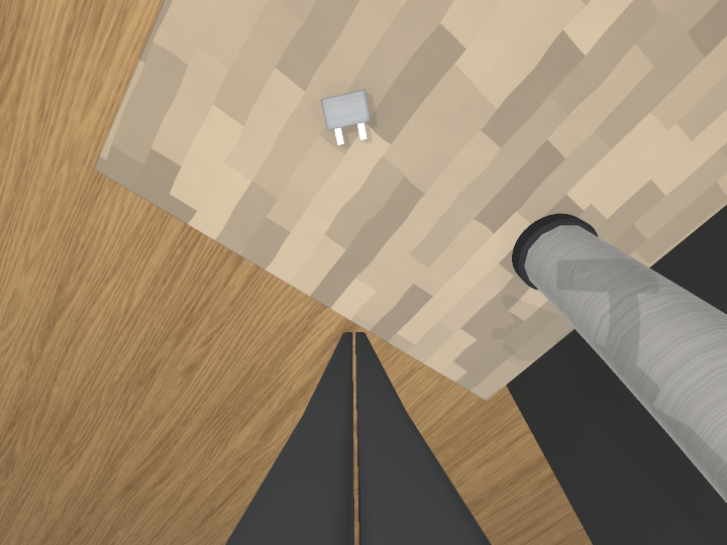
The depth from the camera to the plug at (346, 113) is 317 mm.
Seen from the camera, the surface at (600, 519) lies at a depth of 434 mm.
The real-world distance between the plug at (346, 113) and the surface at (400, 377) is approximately 1384 mm.
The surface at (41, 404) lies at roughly 1521 mm from the camera.
